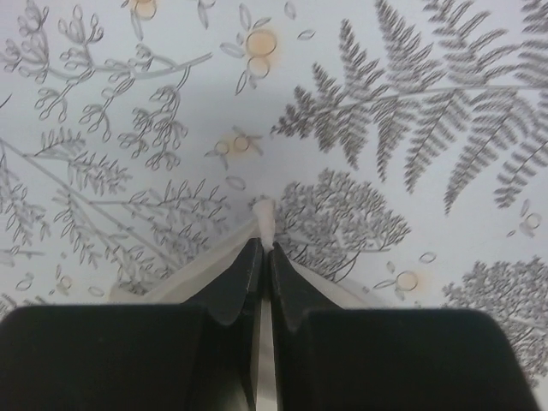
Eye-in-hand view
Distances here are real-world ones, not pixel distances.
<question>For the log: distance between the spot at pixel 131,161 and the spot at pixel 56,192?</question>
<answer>The actual distance between the spot at pixel 131,161 and the spot at pixel 56,192 is close to 42 millimetres.</answer>
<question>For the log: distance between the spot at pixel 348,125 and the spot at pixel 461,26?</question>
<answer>The actual distance between the spot at pixel 348,125 and the spot at pixel 461,26 is close to 59 millimetres.</answer>
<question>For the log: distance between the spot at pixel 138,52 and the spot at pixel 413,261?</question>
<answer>The actual distance between the spot at pixel 138,52 and the spot at pixel 413,261 is close to 154 millimetres.</answer>
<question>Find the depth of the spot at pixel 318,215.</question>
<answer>From where the picture was taken, the spot at pixel 318,215 is about 149 millimetres away.</answer>
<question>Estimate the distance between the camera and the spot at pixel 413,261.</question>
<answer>The spot at pixel 413,261 is at a depth of 147 millimetres.</answer>
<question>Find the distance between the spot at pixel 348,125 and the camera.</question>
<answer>Relative to the camera, the spot at pixel 348,125 sits at a depth of 143 millimetres.</answer>
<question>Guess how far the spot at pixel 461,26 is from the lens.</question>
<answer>From the lens, the spot at pixel 461,26 is about 134 millimetres away.</answer>
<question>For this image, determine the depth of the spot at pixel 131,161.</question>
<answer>The camera is separated from the spot at pixel 131,161 by 156 millimetres.</answer>
